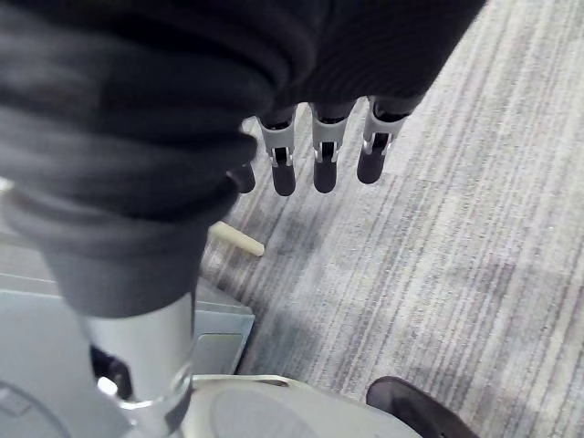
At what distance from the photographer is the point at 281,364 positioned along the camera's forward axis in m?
0.441

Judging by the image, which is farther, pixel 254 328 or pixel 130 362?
pixel 254 328

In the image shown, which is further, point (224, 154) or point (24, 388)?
point (24, 388)

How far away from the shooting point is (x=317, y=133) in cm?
14.9

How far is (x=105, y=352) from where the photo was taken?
0.072 metres

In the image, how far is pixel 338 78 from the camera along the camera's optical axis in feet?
0.235

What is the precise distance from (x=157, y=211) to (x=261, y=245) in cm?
47.7

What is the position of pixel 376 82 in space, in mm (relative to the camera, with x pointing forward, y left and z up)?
(75, -25, 39)

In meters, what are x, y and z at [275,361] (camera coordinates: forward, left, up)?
(0.448, 0.005, -0.200)

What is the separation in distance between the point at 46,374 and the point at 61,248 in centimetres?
28.3

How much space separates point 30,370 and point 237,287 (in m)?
0.324

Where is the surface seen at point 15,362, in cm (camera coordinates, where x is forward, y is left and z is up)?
(23.6, 21.7, -10.7)

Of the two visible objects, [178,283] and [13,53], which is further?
[178,283]

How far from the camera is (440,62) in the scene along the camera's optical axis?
0.071 metres

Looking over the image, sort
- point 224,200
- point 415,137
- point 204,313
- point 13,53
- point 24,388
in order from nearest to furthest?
point 13,53 → point 224,200 → point 24,388 → point 204,313 → point 415,137

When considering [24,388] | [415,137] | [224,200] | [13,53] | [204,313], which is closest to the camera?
[13,53]

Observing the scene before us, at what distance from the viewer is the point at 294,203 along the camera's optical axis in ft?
1.777

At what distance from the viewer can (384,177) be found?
470 mm

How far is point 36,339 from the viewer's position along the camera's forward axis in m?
0.247

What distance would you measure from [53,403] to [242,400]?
234 millimetres

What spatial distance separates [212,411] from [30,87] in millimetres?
126

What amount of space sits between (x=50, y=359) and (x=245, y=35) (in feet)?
1.045

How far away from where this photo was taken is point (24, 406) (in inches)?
9.45
